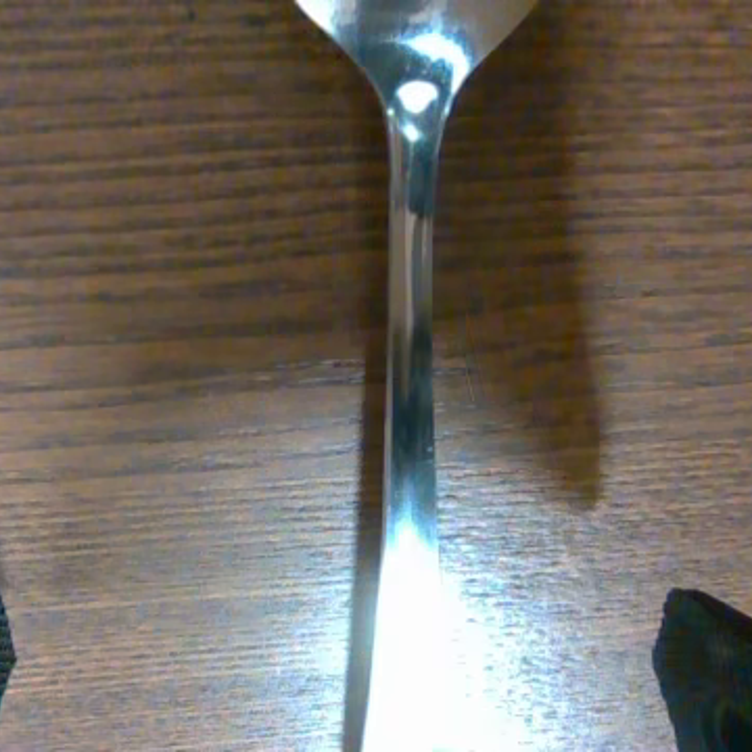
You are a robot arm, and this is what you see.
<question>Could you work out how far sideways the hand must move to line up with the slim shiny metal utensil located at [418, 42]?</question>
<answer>right 12 millimeters</answer>
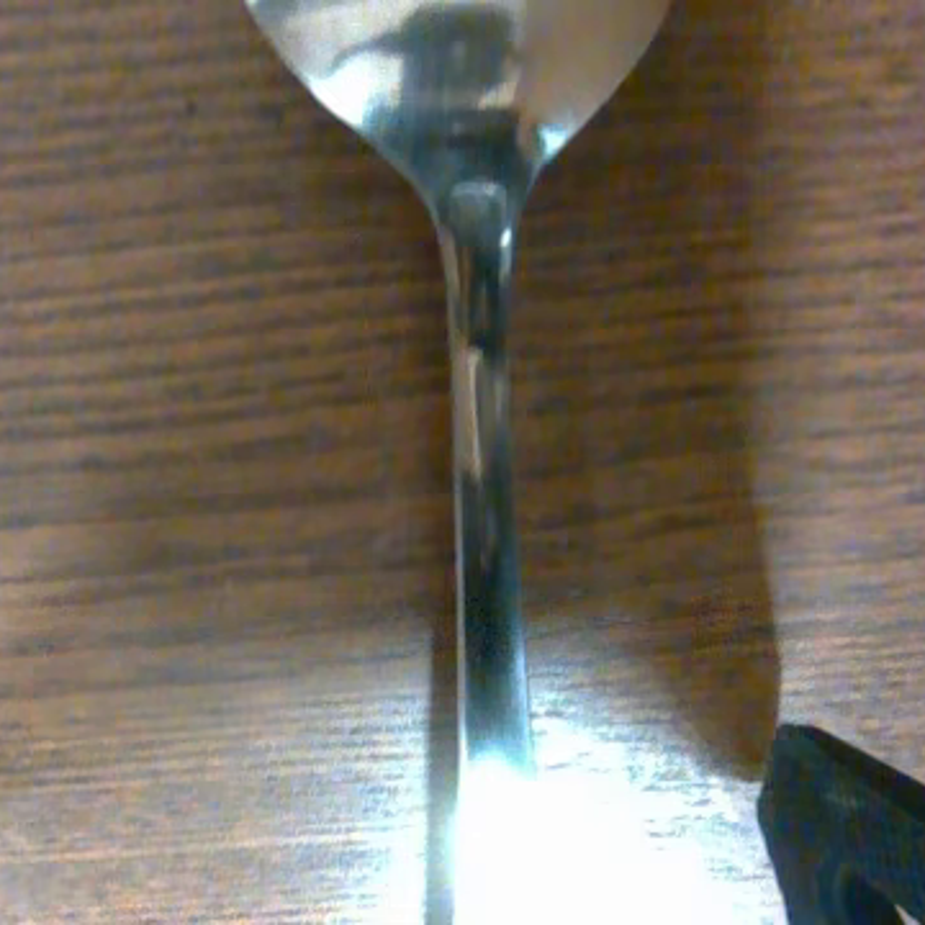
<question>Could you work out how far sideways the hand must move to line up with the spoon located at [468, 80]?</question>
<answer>right 10 millimeters</answer>
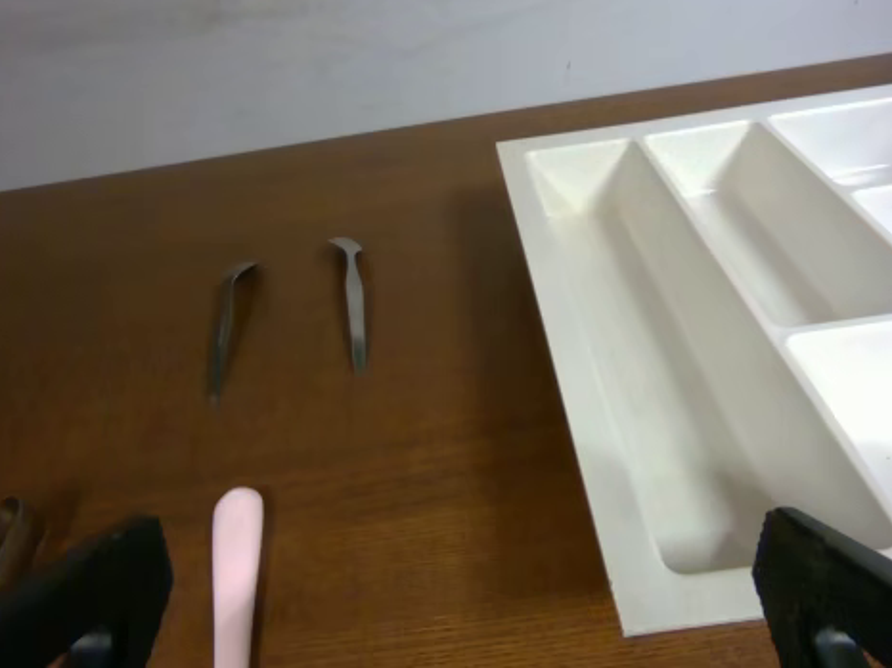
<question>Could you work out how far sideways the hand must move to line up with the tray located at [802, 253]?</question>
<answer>right 194 millimeters</answer>
